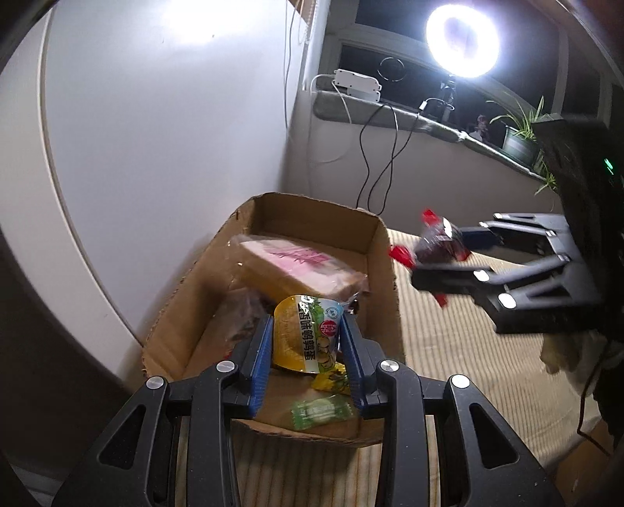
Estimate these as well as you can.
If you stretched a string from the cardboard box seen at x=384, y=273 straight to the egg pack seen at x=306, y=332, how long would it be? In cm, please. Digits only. 15.3
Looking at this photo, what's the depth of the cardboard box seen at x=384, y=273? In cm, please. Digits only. 23.8
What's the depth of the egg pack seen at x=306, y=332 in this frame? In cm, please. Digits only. 10.9
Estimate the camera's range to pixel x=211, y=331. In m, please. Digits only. 0.205
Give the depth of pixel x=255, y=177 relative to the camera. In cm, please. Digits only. 40.9
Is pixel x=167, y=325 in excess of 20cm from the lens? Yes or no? No
